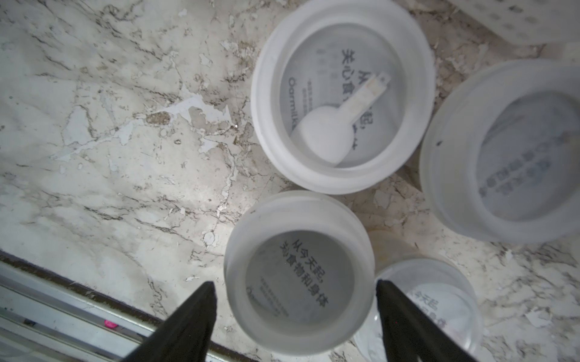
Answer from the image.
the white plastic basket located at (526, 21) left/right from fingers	Right 0.15 meters
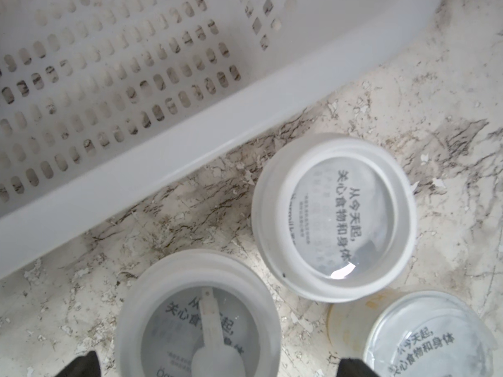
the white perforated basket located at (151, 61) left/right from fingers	Left 0.04 meters
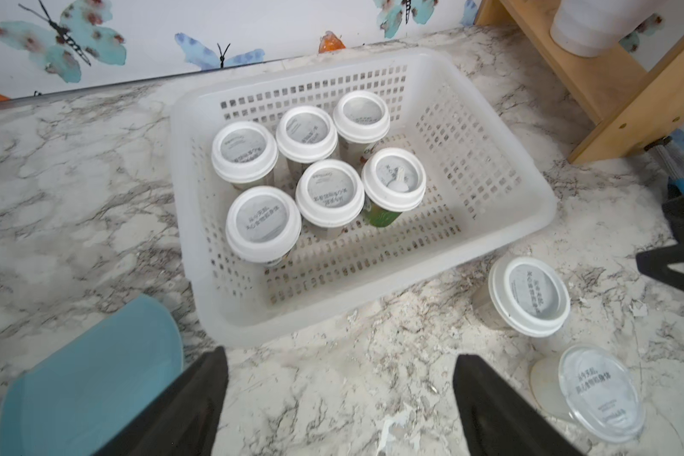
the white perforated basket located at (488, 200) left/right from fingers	Right 0.17 meters
